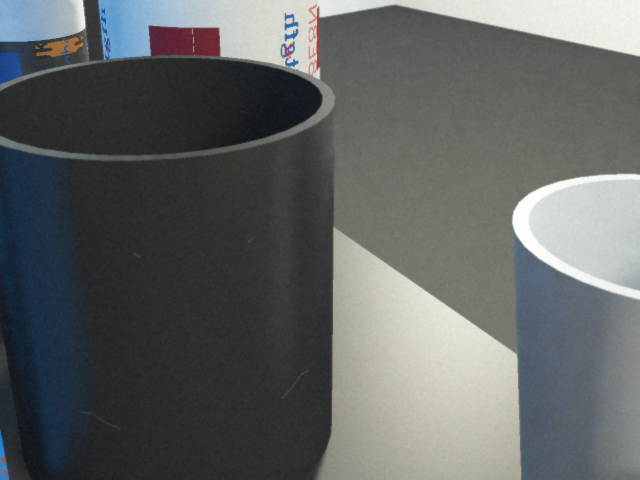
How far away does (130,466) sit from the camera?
0.22 meters

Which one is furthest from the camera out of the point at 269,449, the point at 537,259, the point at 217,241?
the point at 269,449

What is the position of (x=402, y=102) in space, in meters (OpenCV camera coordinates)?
(0.239, -0.399, 2.673)

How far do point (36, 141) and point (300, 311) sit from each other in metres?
0.09

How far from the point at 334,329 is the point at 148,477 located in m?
0.11

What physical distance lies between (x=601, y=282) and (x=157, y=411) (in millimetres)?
104

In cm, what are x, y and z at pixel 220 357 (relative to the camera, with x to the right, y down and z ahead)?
(-2.3, 2.7, 20.9)

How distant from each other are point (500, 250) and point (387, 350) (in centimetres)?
151.3

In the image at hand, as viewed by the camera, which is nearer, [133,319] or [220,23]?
[133,319]

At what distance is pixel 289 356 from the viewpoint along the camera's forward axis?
22.3 cm

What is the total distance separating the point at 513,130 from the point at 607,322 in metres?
2.34

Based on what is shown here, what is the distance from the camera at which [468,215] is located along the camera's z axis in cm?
193.1

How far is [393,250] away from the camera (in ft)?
5.83

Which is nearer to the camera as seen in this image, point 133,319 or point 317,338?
point 133,319

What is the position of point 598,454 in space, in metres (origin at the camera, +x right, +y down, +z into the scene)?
(0.055, 0.043, 0.183)

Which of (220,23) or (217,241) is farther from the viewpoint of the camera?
(220,23)

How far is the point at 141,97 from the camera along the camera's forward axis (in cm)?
26.5

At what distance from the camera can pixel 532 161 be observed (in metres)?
2.23

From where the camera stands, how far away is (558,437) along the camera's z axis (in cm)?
19.0

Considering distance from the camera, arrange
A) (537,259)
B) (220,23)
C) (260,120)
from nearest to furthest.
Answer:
(537,259), (260,120), (220,23)

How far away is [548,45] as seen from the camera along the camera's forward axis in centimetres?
332.0

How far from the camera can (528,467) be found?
206mm

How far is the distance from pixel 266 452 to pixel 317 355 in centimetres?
2.7
